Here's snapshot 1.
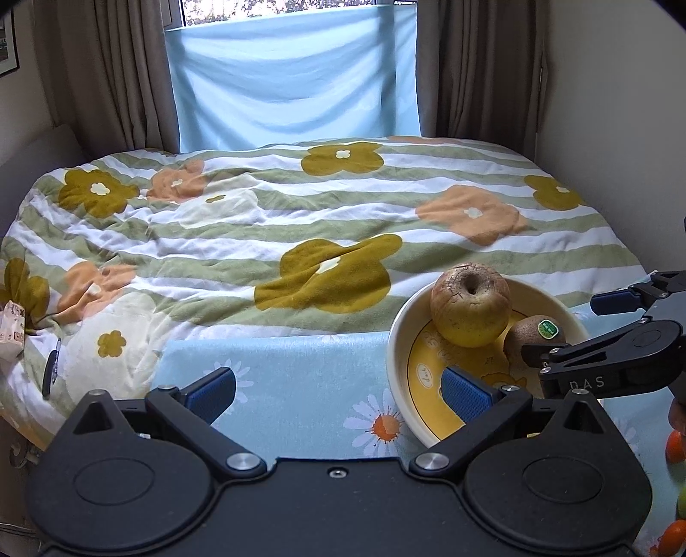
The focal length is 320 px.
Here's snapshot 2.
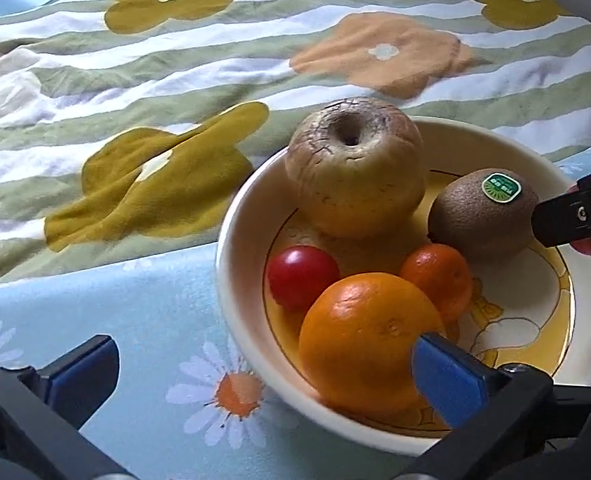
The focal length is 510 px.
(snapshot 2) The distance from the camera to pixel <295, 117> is 614 millimetres.
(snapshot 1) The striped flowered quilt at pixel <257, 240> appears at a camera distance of 724 millimetres.
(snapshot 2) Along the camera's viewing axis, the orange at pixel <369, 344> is 180 millimetres out.
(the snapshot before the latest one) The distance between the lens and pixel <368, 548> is 40 millimetres.
